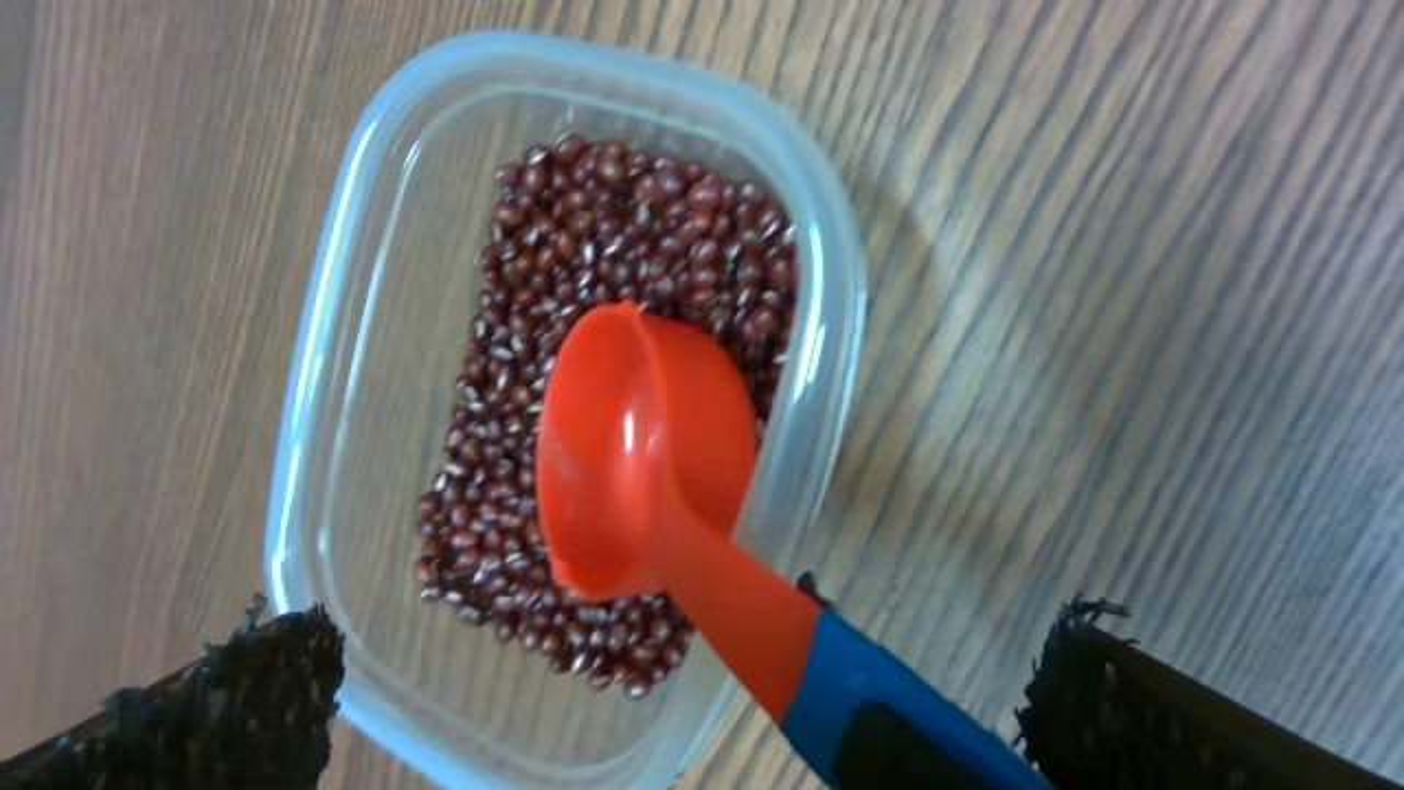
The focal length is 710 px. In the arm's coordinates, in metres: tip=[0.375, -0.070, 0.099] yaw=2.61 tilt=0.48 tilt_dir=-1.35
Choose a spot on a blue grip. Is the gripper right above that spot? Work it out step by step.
Blue grip: pixel (856, 672)
Where the gripper would land: (733, 606)
Error right in the image: about 0.020 m
Error up in the image: about -0.004 m
Image right, in the arm's axes = (cos(yaw), sin(yaw)) = (cos(2.61), sin(2.61)) = (-0.862, 0.507)
Image up, in the arm's axes = (-sin(yaw), cos(yaw)) = (-0.507, -0.862)
Move = error right * image right + error up * image up = 0.020 * (-0.862, 0.507) + (-0.004) * (-0.507, -0.862) = (-0.015, 0.014) m
Target = tip + move = (0.375, -0.070) + (-0.015, 0.014) = (0.360, -0.056) m
Distance to move = sqrt((-0.015)^2 + 0.014^2) = 0.021 m
Lined up (within 0.02 m)? 0.021 >= 0.02, so no
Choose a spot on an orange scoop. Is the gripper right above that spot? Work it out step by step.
Orange scoop: pixel (674, 446)
Where the gripper would land: (733, 606)
Error right in the image: about -0.020 m
Error up in the image: about 0.020 m
Image right, in the arm's axes = (cos(yaw), sin(yaw)) = (cos(2.61), sin(2.61)) = (-0.862, 0.507)
Image up, in the arm's axes = (-sin(yaw), cos(yaw)) = (-0.507, -0.862)
Move = error right * image right + error up * image up = -0.020 * (-0.862, 0.507) + 0.020 * (-0.507, -0.862) = (0.007, -0.027) m
Target = tip + move = (0.375, -0.070) + (0.007, -0.027) = (0.382, -0.097) m
Distance to move = sqrt(0.007^2 + (-0.027)^2) = 0.028 m
Lined up (within 0.02 m)? 0.028 >= 0.02, so no
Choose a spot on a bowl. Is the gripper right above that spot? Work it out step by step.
Bowl: pixel (347, 472)
Where the gripper would land: (733, 606)
Error right in the image: about -0.109 m
Error up in the image: about 0.006 m
Image right, in the arm's axes = (cos(yaw), sin(yaw)) = (cos(2.61), sin(2.61)) = (-0.862, 0.507)
Image up, in the arm's axes = (-sin(yaw), cos(yaw)) = (-0.507, -0.862)
Move = error right * image right + error up * image up = -0.109 * (-0.862, 0.507) + 0.006 * (-0.507, -0.862) = (0.091, -0.060) m
Target = tip + move = (0.375, -0.070) + (0.091, -0.060) = (0.466, -0.130) m
Distance to move = sqrt(0.091^2 + (-0.060)^2) = 0.109 m
Lined up (within 0.02 m)? 0.109 >= 0.02, so no
